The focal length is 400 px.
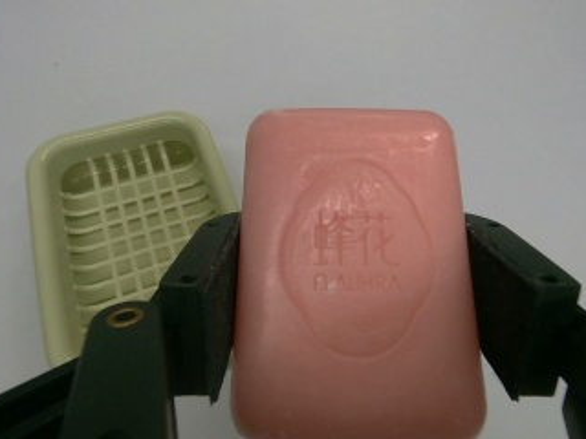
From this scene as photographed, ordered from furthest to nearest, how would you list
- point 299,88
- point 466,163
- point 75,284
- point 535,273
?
point 299,88, point 466,163, point 75,284, point 535,273

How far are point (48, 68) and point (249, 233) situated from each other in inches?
9.80

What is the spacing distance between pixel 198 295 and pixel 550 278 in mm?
61

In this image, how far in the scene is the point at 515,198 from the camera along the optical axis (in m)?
0.233

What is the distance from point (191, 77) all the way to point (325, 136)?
0.674ft

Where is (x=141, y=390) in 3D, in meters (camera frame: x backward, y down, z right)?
(-0.051, 0.022, -0.019)

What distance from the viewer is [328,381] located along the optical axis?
2.83 inches

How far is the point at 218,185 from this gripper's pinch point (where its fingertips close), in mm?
92

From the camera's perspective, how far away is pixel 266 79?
26.5cm

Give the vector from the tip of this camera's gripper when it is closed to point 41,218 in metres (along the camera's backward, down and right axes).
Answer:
(-0.061, -0.008, -0.122)

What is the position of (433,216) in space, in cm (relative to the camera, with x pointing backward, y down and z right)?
(-8.2, -0.1, 2.9)

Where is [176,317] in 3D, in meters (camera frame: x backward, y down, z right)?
(-0.068, 0.017, -0.020)

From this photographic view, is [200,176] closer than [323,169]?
No

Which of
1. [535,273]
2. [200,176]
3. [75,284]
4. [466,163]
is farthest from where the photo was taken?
[466,163]

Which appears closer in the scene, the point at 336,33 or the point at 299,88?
the point at 299,88

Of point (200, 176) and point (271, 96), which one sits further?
point (271, 96)

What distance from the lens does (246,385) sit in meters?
0.073

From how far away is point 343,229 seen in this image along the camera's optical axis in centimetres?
7.9

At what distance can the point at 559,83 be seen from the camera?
11.19 inches

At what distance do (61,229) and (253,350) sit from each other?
0.471ft

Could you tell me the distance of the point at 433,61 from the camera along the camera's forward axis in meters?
0.286

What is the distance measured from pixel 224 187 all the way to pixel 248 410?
128 millimetres

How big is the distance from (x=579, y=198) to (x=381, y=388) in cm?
23.3

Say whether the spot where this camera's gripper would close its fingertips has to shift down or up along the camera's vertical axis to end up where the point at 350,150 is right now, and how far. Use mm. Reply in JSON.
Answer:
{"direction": "up", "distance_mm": 22}

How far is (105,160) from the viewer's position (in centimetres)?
20.5

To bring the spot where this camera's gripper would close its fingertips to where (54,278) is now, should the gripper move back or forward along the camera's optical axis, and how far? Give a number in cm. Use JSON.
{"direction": "forward", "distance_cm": 4.9}

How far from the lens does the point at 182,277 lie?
7.0cm
